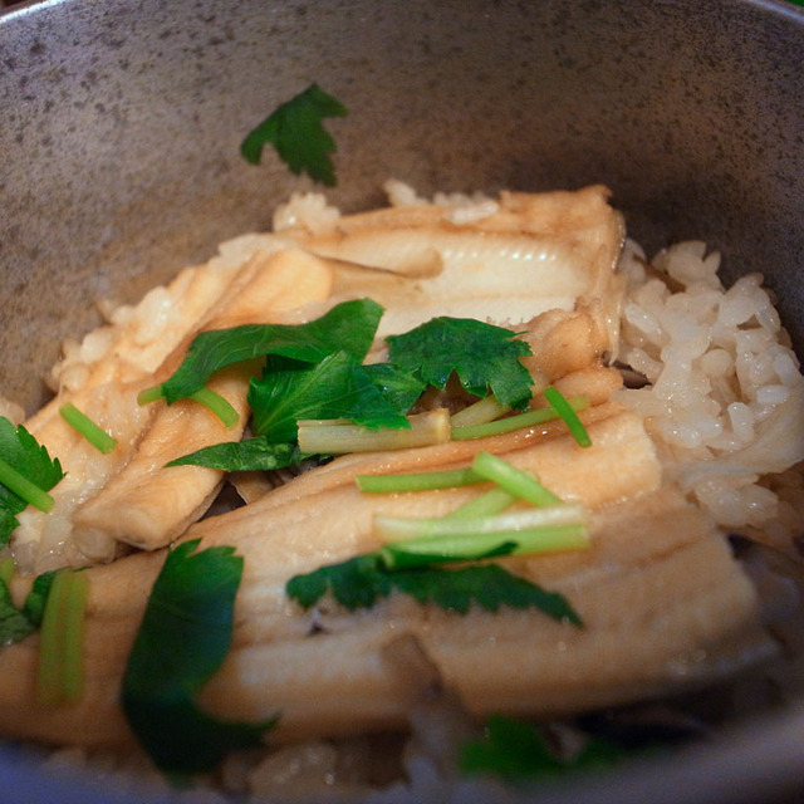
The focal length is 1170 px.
**Longest visible extent of the parsley leaf at pixel (426, 588)? In centimeters, please. A rough figure will do.**
About 4cm

**How long is the chopped green onion strip at pixel (478, 524) from one end to the other? In centimeters, please. A rough figure will do.**
About 3cm

**Compute the depth of the chopped green onion strip at pixel (478, 524) in camera coordinates. In centimeters, please. A rough figure will do.**
About 16cm

**From the camera, how far is the parsley leaf at pixel (426, 588)? In centimeters, please. A rough figure will do.**
About 16cm

